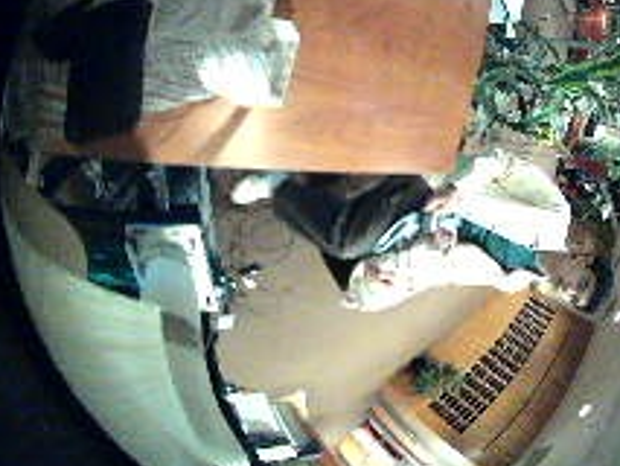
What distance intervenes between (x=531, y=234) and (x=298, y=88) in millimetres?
807

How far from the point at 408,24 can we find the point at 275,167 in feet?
0.938

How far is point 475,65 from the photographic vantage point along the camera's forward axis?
0.252m

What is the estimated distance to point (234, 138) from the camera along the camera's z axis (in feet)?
0.815

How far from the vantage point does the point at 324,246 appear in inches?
27.26

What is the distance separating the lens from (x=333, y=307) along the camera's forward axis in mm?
1856

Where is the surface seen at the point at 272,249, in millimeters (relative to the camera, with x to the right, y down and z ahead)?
(-215, 94, 1335)

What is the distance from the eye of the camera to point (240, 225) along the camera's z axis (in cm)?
118.8

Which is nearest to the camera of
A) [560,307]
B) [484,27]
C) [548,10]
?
[484,27]

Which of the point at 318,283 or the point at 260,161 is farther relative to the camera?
the point at 318,283

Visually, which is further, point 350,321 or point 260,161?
point 350,321

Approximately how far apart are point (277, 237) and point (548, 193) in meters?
1.292

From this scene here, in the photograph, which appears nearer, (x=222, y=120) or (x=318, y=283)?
(x=222, y=120)

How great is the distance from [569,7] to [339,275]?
4.676 m

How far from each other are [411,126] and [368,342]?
2.671 m

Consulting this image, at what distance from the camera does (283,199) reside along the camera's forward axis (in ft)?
2.713

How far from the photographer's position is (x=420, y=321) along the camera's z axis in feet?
9.379

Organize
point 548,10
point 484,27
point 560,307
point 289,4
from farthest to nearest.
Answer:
point 560,307
point 548,10
point 484,27
point 289,4

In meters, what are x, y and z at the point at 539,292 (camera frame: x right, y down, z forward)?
(5.182, 2.067, 3.543)

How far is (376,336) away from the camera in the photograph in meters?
2.505

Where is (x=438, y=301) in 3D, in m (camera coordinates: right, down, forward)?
(1.647, 1.059, 2.752)

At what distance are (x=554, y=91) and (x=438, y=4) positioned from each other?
588mm

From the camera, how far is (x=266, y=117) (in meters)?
0.243
